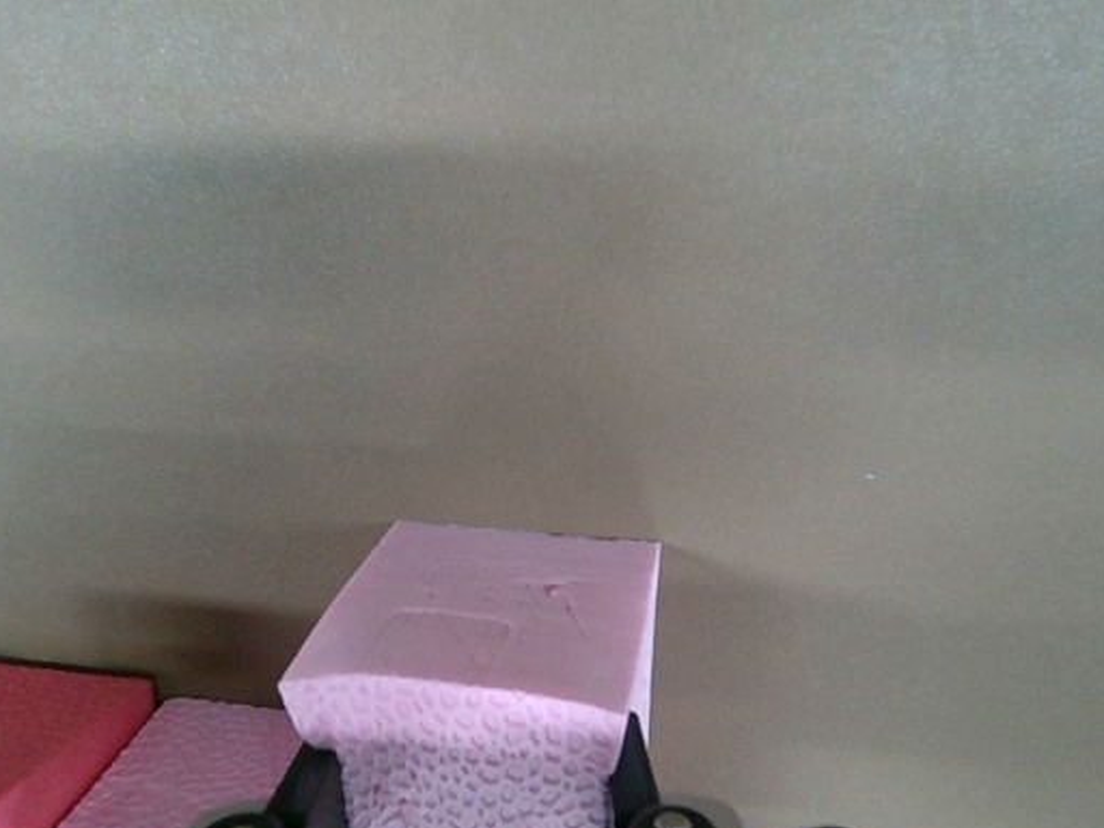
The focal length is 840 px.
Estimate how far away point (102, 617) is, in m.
0.211
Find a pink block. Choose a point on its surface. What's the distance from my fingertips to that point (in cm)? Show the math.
Where the fingertips would meet: pixel (476, 753), depth ~ 16.4 cm
Pink block: pixel (471, 678), depth ~ 13.1 cm
Ahead = object depth - fingertip depth = 13.1 - 16.4 = -3.3 cm
Right of the fingertips ~ 0.1 cm
Down from the fingertips ~ -2.4 cm
Straight-line distance = sqrt(ahead**2 + right**2 + down**2) = sqrt((-3.3)**2 + 0.1**2 + (-2.4)**2) = 4.1 cm
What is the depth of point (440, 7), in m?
0.150
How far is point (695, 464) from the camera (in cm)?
17.1
